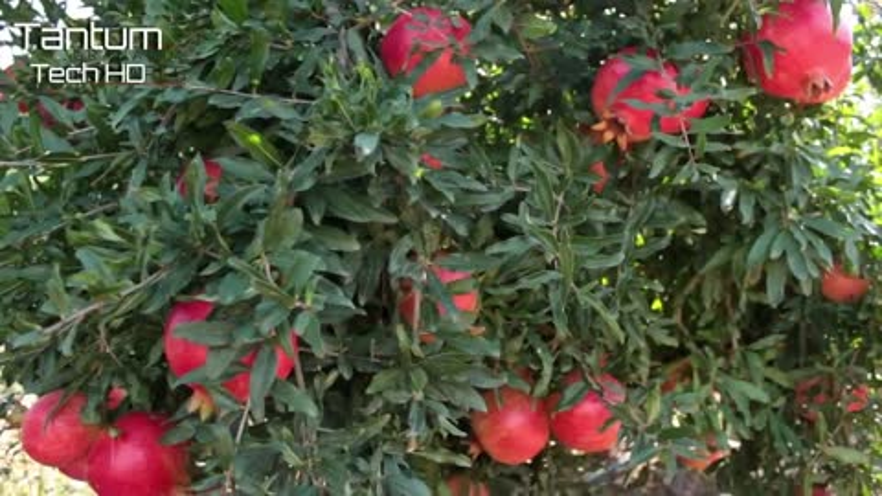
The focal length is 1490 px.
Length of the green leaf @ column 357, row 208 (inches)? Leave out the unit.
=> 2.3
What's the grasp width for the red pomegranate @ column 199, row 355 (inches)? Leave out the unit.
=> 4.1
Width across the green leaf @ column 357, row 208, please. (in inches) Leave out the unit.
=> 0.8
